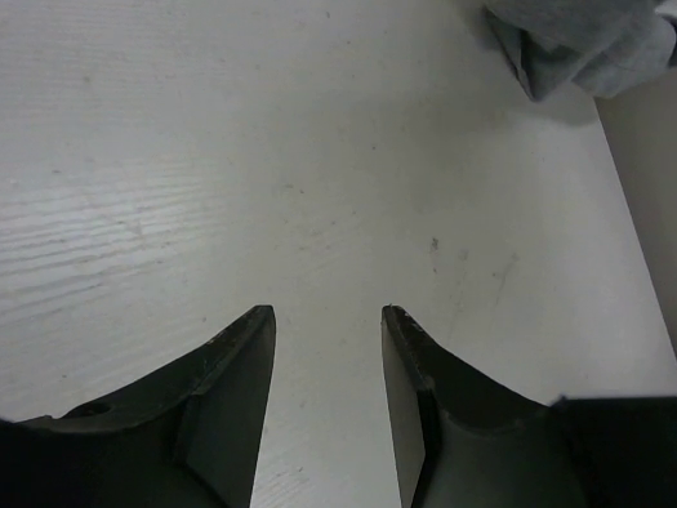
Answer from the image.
What depth would a depth sensor at the camera report for point <535, 239> (centimetres)? No need to be exact. Spell it out.

forty-three centimetres

What depth would a depth sensor at the camera report for point <58, 201> (centimetres)? No need to be exact. Spell it out.

nineteen centimetres

What depth would a depth sensor at the camera report for point <386, 293> (centimetres)? No need to be exact. Spell it out.

twenty-nine centimetres

